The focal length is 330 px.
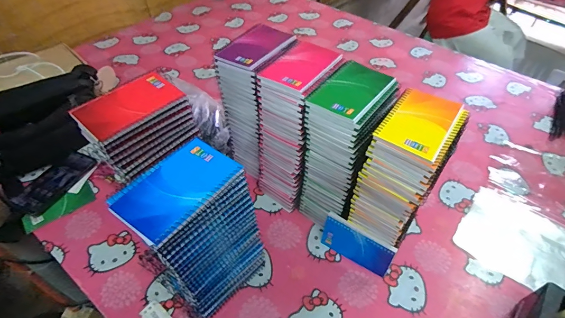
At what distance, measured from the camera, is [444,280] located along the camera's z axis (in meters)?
0.576

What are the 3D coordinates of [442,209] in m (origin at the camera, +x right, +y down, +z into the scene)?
(0.337, 0.107, 0.670)

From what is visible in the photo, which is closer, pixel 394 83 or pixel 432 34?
pixel 394 83

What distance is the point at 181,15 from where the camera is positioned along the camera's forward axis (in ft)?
4.293

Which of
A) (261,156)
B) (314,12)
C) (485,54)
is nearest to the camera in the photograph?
(261,156)

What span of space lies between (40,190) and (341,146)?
2.068 ft

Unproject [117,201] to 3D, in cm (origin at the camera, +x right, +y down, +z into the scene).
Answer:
(-18.1, 4.7, 37.1)

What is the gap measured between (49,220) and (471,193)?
886 mm

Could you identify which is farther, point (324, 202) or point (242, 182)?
point (324, 202)

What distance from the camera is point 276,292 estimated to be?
573 mm

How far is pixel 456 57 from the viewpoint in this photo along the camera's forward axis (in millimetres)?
1085

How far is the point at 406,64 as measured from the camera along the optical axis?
105.7 cm

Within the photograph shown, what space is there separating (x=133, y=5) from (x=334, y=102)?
1.192m

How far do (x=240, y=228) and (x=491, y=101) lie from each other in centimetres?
84.3

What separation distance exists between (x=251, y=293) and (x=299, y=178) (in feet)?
0.723

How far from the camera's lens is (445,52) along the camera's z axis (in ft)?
3.642

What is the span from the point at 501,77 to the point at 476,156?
0.408 m

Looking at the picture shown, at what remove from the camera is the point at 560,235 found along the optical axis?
2.069 ft

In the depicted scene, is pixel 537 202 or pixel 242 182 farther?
pixel 537 202

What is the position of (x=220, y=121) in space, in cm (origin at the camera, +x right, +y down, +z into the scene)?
(-14.1, -8.4, 76.6)

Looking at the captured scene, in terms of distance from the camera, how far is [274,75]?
0.514 metres

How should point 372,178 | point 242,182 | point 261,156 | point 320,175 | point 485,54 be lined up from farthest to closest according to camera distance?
1. point 485,54
2. point 261,156
3. point 320,175
4. point 372,178
5. point 242,182

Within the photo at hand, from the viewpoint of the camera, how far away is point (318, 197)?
0.607 metres
